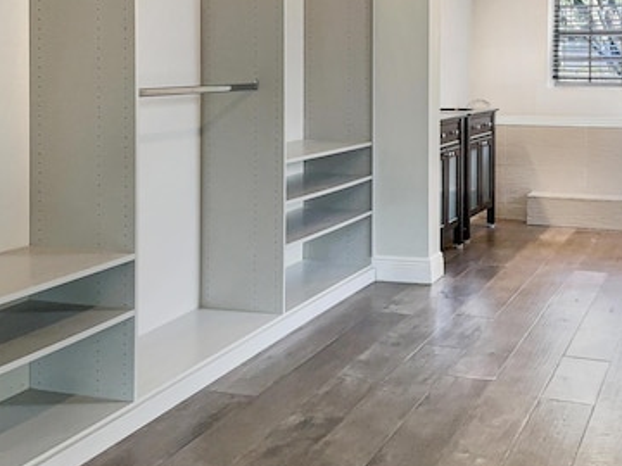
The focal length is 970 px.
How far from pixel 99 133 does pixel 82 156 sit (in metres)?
0.10

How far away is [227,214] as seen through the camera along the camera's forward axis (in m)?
4.16

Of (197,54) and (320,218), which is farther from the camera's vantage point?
(320,218)

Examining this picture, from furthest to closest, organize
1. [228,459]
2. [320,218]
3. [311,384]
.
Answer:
[320,218]
[311,384]
[228,459]

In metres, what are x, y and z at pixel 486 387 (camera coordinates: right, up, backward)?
(0.62, -0.55, -3.46)

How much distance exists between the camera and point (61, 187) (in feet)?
10.1

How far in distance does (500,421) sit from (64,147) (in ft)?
5.31

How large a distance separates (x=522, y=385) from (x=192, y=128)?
5.66 ft

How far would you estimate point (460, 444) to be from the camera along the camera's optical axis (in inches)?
116

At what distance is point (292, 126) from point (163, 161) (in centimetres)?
121

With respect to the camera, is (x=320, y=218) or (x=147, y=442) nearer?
(x=147, y=442)

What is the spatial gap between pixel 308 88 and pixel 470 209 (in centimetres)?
198

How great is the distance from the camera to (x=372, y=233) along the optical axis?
5.21m

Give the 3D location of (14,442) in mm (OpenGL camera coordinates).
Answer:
(-795, -563, -2754)

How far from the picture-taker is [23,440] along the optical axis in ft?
9.07

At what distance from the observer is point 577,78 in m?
7.85

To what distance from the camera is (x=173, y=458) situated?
2.90 metres

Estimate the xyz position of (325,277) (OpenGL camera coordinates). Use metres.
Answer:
(0.08, -0.22, -4.87)

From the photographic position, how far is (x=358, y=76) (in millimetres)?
5060

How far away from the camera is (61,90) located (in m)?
3.04

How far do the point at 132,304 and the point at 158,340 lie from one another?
30.2 inches

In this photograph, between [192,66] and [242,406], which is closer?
[242,406]

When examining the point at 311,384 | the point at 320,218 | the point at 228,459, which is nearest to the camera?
the point at 228,459
